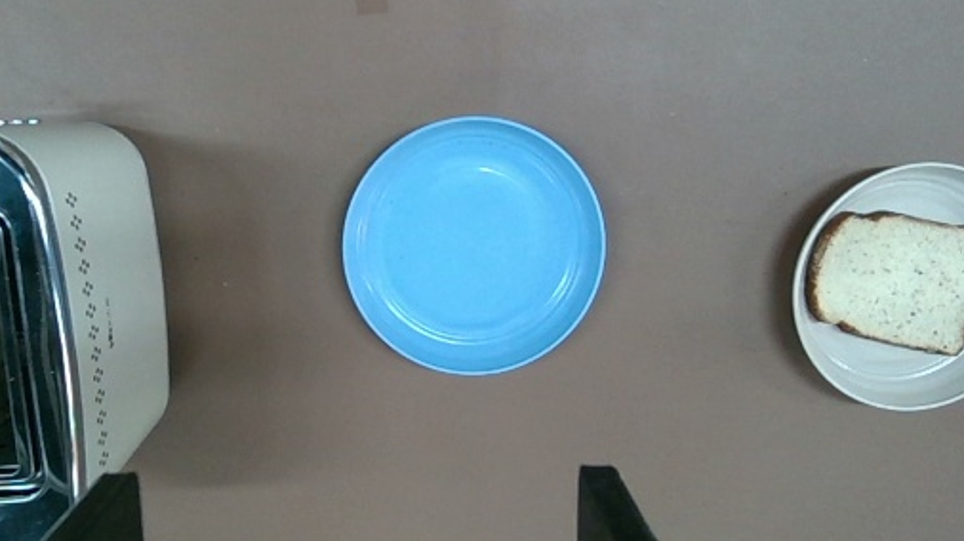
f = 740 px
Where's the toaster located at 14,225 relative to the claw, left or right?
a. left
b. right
a
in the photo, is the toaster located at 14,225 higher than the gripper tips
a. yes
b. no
a
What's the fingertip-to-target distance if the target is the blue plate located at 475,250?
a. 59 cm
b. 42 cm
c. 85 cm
b
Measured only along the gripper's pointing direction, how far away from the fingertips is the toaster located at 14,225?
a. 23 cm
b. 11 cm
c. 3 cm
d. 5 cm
a
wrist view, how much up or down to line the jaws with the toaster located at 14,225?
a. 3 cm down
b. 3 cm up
b
